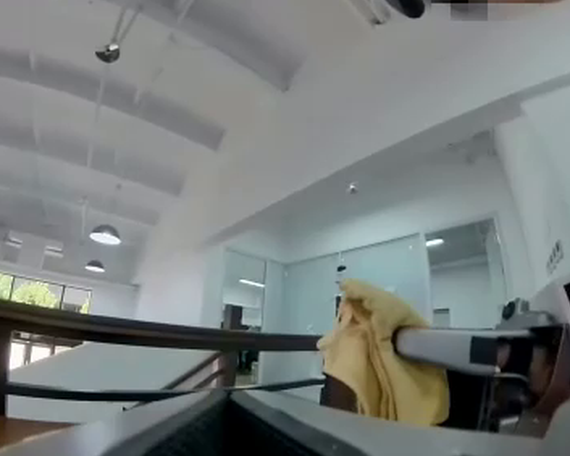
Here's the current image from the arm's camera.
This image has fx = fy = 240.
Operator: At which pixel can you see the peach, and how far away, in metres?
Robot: I can't tell, because I don't see any peach.
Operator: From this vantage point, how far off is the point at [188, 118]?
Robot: About 3.36 m from the camera.
